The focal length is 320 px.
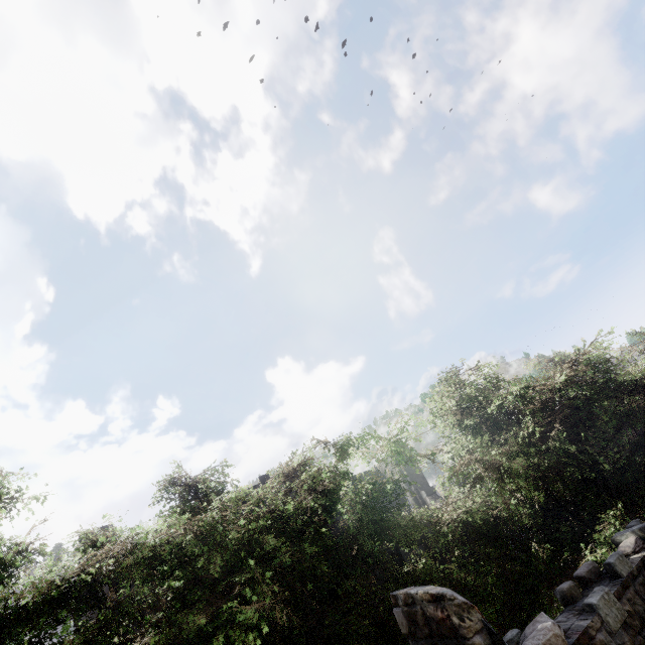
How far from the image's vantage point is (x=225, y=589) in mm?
6117

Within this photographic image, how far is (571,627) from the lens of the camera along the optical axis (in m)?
5.10

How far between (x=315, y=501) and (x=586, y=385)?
949 centimetres

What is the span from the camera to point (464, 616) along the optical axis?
3.99 meters

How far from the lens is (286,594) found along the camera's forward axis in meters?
5.61

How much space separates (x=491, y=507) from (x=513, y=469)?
4618 millimetres

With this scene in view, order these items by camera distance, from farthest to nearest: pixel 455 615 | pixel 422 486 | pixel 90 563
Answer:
pixel 422 486 → pixel 90 563 → pixel 455 615

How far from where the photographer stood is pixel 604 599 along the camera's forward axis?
212 inches

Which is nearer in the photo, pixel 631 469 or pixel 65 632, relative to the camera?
pixel 65 632

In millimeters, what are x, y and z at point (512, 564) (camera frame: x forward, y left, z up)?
(9602, -5656, -7216)

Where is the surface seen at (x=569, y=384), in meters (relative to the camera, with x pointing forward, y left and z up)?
(10.72, -8.22, -2.06)

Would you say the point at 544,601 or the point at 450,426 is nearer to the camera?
the point at 544,601

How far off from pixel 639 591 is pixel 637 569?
44 cm

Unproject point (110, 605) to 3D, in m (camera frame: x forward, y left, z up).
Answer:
(5.93, 3.90, -5.20)

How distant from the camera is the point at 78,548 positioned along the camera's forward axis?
796 centimetres

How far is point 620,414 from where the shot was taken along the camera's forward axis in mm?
10500

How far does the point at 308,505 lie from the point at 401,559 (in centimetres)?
1070

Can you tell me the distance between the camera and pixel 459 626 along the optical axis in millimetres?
3973

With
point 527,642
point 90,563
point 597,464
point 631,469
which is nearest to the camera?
point 527,642

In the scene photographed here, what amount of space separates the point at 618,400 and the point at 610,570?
614cm

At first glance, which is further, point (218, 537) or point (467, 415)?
point (467, 415)

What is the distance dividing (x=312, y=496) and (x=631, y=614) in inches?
272

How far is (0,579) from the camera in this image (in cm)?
704
